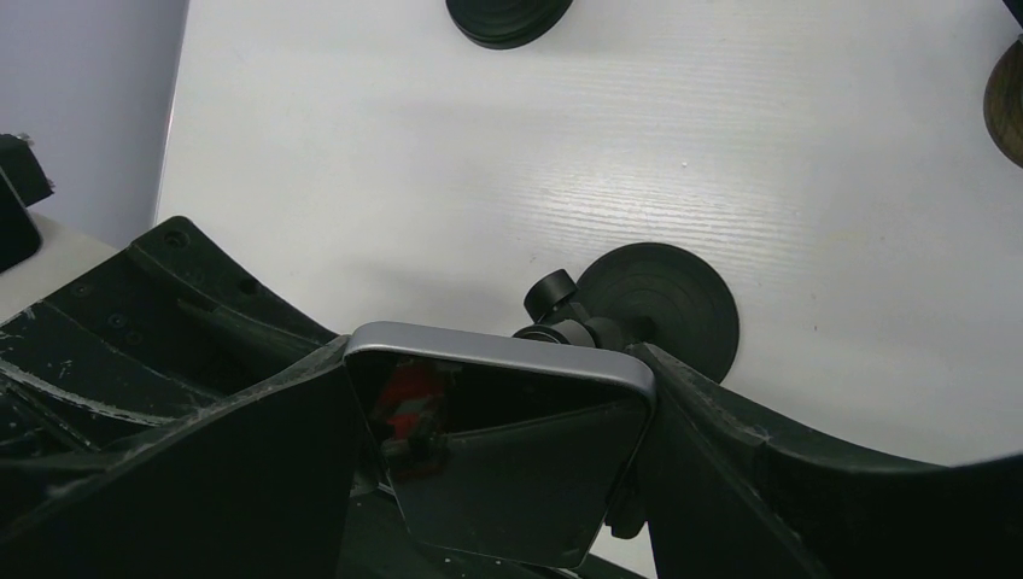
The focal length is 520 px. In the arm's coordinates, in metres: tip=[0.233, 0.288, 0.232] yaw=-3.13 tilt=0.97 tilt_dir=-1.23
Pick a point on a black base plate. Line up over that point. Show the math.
Black base plate: pixel (652, 282)
Going straight down, the gripper lands at: (498, 350)
Error right in the picture: about 0.006 m
Error up in the picture: about 0.027 m
Picture right, in the arm's axes = (cos(yaw), sin(yaw)) = (cos(-3.13), sin(-3.13)) = (-1.000, -0.012)
Picture up, in the arm's axes = (-sin(yaw), cos(yaw)) = (0.012, -1.000)
Move = error right * picture right + error up * picture up = 0.006 * (-1.000, -0.012) + 0.027 * (0.012, -1.000) = (-0.006, -0.027) m
Target = tip + move = (0.233, 0.288) + (-0.006, -0.027) = (0.227, 0.261) m
Length of the move = sqrt((-0.006)^2 + (-0.027)^2) = 0.028 m
Lined up before the move (within 0.02 m)? 0.028 >= 0.02, so no
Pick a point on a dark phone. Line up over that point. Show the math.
Dark phone: pixel (27, 232)
Going straight down, the gripper lands at: (498, 350)
Error right in the picture: about -0.163 m
Error up in the picture: about 0.037 m
Picture right, in the arm's axes = (cos(yaw), sin(yaw)) = (cos(-3.13), sin(-3.13)) = (-1.000, -0.012)
Picture up, in the arm's axes = (-sin(yaw), cos(yaw)) = (0.012, -1.000)
Move = error right * picture right + error up * picture up = -0.163 * (-1.000, -0.012) + 0.037 * (0.012, -1.000) = (0.163, -0.035) m
Target = tip + move = (0.233, 0.288) + (0.163, -0.035) = (0.396, 0.253) m
Length of the move = sqrt(0.163^2 + (-0.035)^2) = 0.167 m
Lined up before the move (within 0.02 m)? 0.167 >= 0.02, so no
